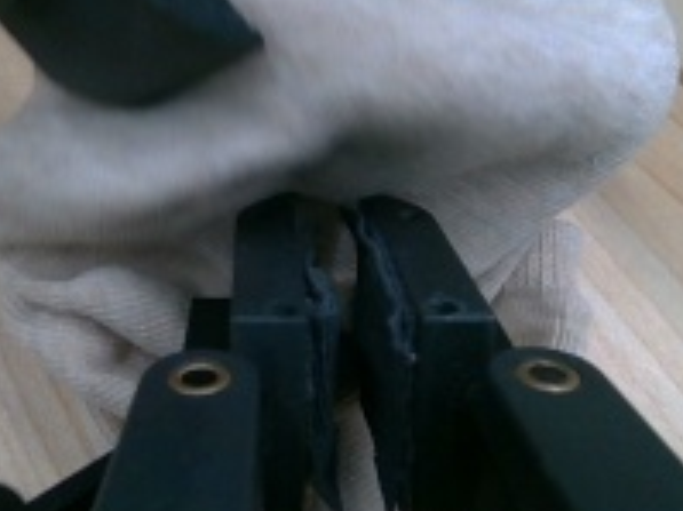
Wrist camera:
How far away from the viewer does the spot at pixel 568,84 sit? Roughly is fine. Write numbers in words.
Seventy-eight millimetres.
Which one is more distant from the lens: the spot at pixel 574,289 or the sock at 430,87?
The spot at pixel 574,289.
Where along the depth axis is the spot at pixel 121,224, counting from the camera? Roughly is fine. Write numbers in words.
Seventy-four millimetres.
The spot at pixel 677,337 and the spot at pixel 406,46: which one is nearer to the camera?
The spot at pixel 406,46.
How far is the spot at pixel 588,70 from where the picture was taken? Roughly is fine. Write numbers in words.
Seventy-nine millimetres.
